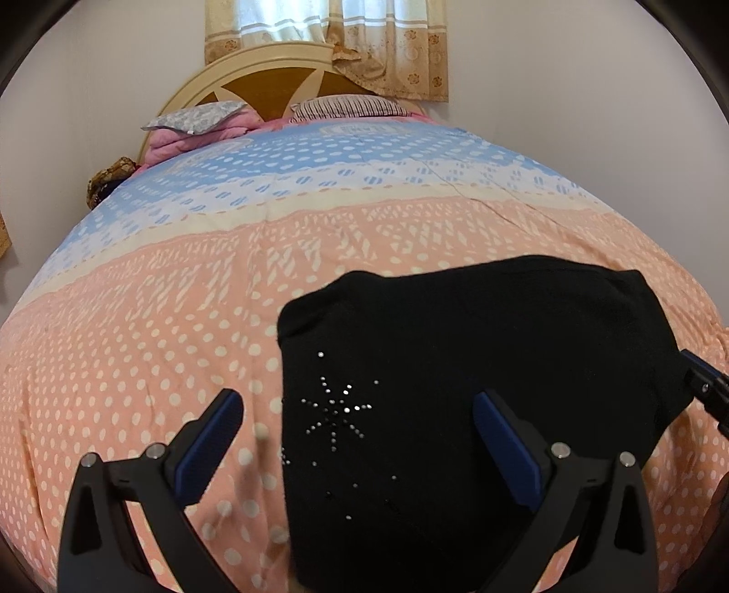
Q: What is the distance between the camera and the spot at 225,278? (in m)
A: It's about 0.240 metres away.
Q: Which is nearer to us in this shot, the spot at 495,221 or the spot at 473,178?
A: The spot at 495,221 is nearer the lens.
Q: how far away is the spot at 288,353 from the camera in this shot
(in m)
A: Close to 0.132 metres.
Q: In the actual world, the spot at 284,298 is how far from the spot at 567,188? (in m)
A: Estimated: 0.679 metres.
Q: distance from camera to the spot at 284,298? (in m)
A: Looks like 0.214 metres.
